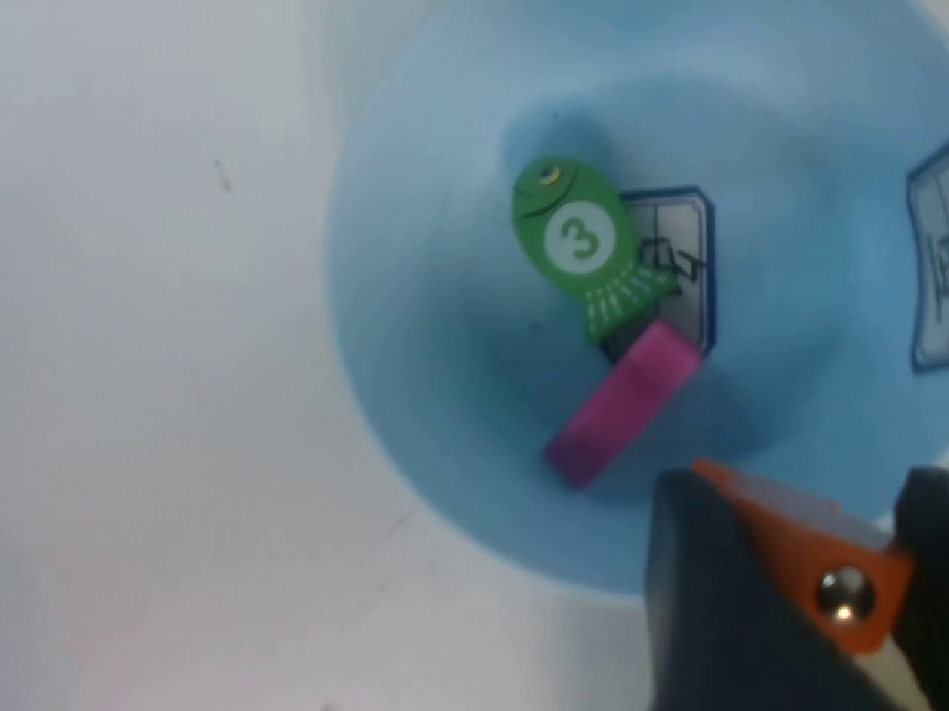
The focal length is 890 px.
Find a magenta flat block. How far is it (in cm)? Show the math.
Location: (622, 402)
Opposite edges: (560, 475), (682, 336)
Span in the image = sqrt((682 - 560)^2 + (475 - 336)^2) = 185 px
Actual span ≈ 4.0 cm
Depth = focal length * actual span / span in the image = 890 * 4.0 / 185 = 19.2 cm
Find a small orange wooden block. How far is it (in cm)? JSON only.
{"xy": [808, 551], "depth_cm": 10.5}
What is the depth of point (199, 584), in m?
0.24
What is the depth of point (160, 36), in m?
0.24
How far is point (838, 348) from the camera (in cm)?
18.7
